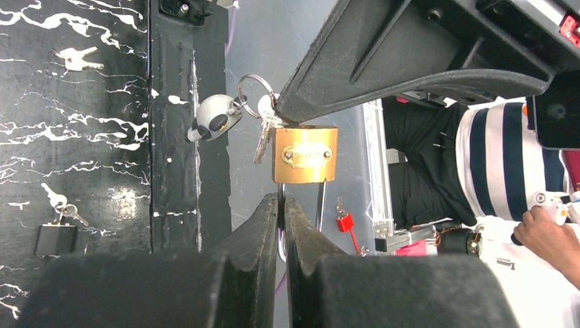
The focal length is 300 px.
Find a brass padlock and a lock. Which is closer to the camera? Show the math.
Brass padlock: at (305, 143), depth ≈ 13.1 cm
Lock: at (57, 235), depth ≈ 31.3 cm
Compare the depths: 13.1 < 31.3
Answer: brass padlock
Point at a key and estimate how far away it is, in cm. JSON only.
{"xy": [69, 211], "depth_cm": 33.6}
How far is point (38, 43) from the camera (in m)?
0.34
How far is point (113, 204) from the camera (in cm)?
36.7
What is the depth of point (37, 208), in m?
0.32
